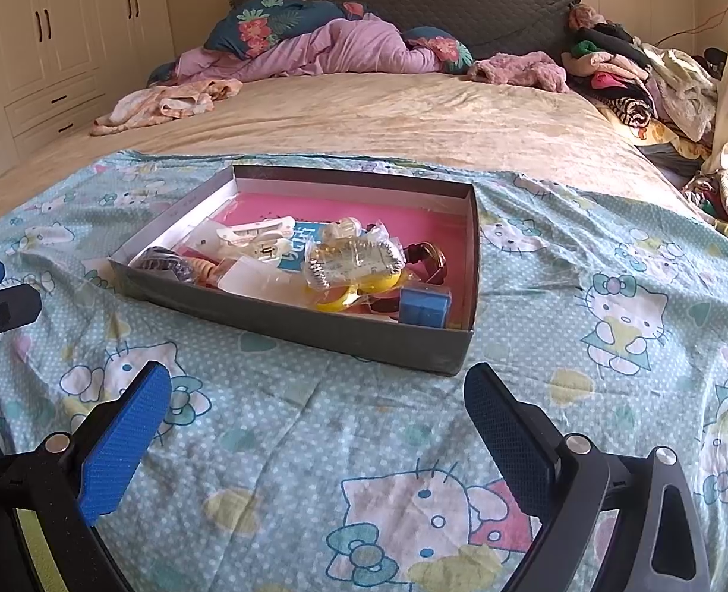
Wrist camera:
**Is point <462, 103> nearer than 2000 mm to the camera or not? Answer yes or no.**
Yes

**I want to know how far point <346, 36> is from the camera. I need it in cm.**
123.1 cm

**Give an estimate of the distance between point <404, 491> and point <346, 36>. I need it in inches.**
62.0 in

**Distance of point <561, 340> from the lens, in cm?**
24.6 cm

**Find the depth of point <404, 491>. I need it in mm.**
181 mm

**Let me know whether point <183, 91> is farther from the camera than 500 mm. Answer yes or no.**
Yes

